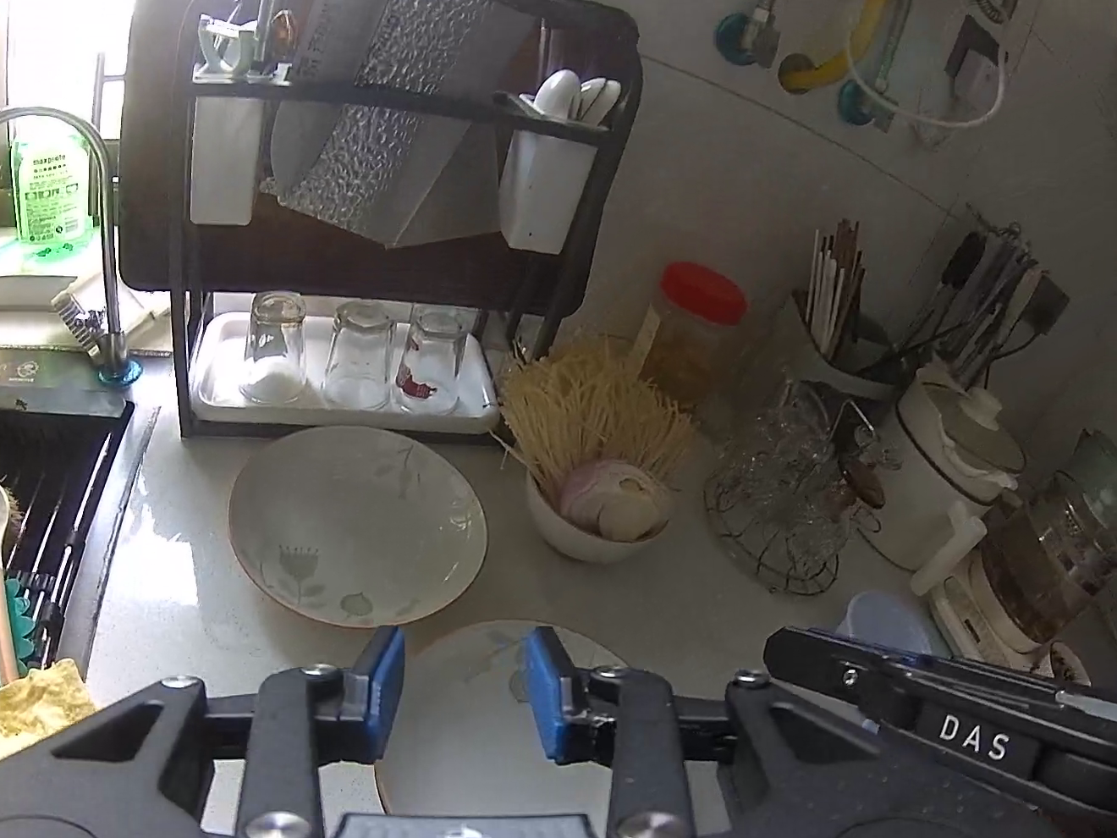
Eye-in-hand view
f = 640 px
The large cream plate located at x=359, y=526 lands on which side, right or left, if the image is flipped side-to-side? right
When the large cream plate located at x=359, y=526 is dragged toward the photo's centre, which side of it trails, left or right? left
